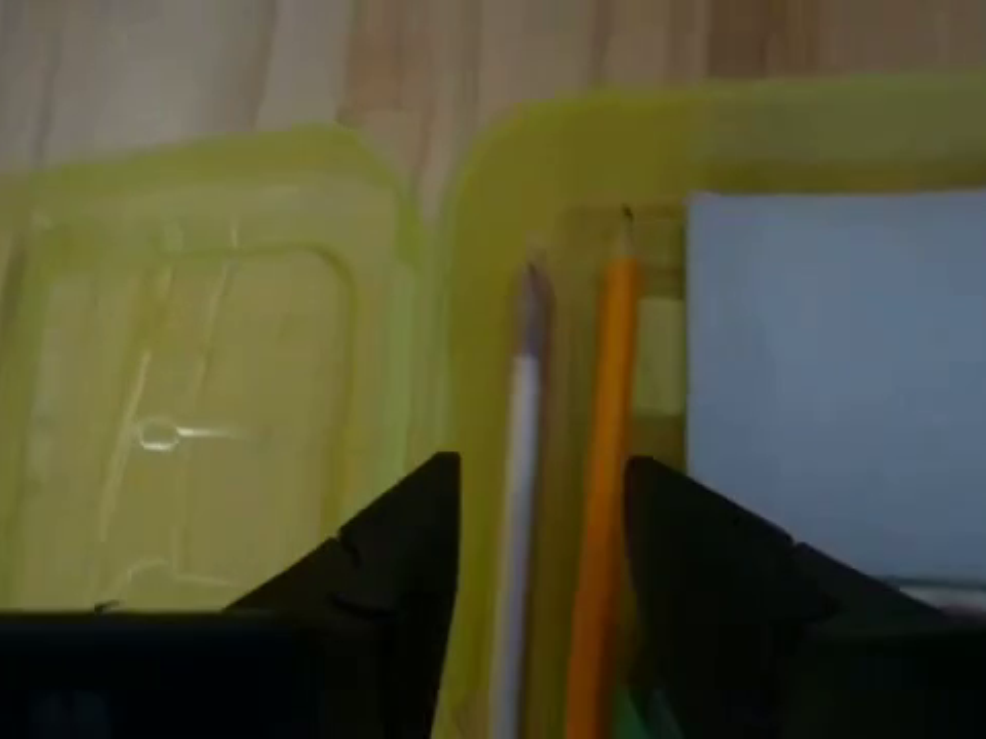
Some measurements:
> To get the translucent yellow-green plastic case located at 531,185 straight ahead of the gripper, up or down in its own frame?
Up.
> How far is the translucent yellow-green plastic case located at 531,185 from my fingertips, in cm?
7.9 centimetres.
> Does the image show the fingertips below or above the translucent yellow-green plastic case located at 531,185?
Below.
